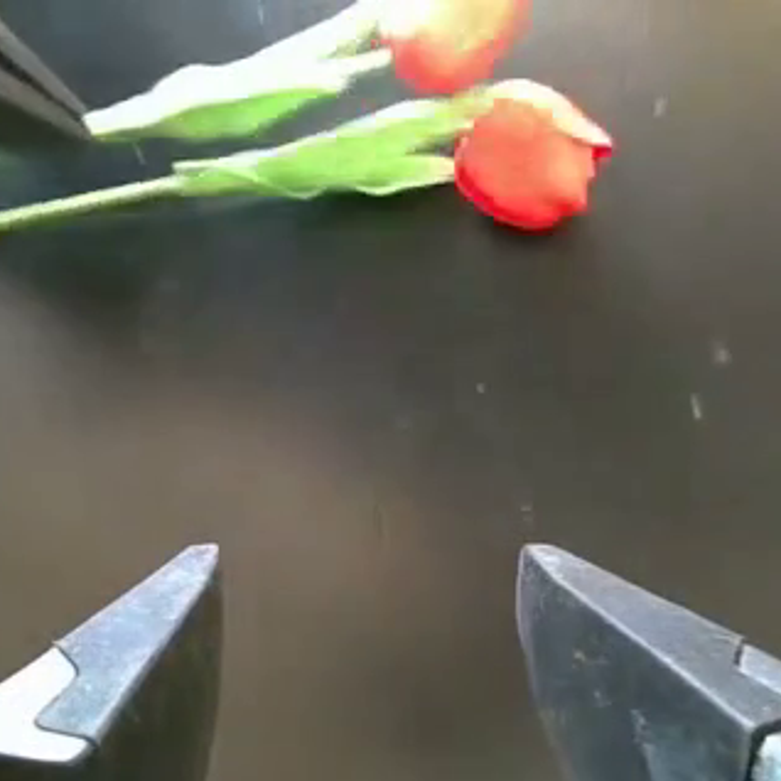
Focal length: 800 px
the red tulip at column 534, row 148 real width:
4.4 cm
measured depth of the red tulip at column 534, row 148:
27.0 cm
